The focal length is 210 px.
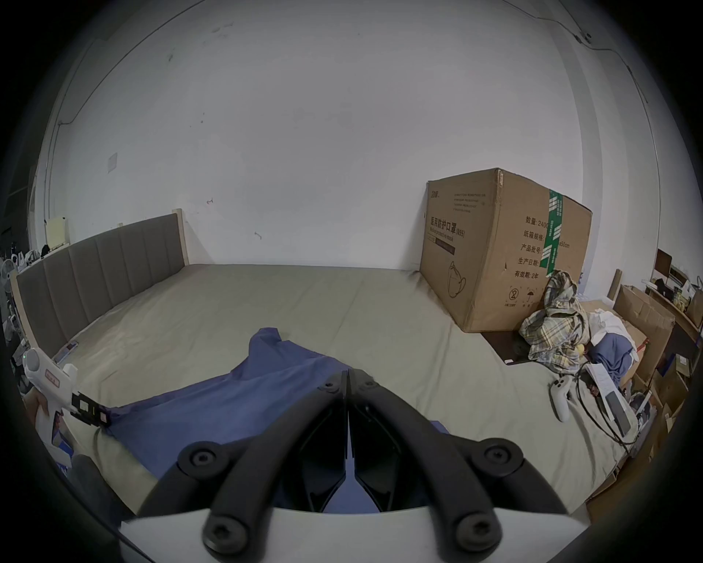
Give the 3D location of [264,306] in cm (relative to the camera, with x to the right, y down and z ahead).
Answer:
(-30.2, 8.4, 68.3)

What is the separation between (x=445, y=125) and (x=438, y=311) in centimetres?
94.3

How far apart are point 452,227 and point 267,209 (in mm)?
915

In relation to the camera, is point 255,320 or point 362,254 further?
point 362,254

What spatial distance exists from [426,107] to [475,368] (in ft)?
3.851

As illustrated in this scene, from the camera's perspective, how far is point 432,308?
28.58 inches

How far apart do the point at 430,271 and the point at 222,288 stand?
0.954m

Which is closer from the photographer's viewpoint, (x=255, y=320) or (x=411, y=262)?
(x=255, y=320)

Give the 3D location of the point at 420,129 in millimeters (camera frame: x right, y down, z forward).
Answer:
(353, -779, 838)

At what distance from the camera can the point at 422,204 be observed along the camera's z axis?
3.287 feet

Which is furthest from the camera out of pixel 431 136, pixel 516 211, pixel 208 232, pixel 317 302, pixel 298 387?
pixel 208 232

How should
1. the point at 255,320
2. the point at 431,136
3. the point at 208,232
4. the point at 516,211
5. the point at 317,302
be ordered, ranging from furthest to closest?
the point at 208,232
the point at 431,136
the point at 317,302
the point at 255,320
the point at 516,211

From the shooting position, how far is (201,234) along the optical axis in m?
1.079

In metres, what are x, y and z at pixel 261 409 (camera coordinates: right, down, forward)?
(-0.167, 0.236, 0.315)

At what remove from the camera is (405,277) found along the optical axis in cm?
101.1

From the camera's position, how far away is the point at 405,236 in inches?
42.26

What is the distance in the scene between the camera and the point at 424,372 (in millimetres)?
432

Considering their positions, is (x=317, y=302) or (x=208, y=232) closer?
(x=317, y=302)

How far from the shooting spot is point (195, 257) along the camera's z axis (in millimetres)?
1135

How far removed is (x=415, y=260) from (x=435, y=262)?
23.6 centimetres

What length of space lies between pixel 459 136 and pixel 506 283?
2.783 ft

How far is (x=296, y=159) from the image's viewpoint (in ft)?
3.045

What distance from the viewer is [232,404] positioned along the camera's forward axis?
0.312 m
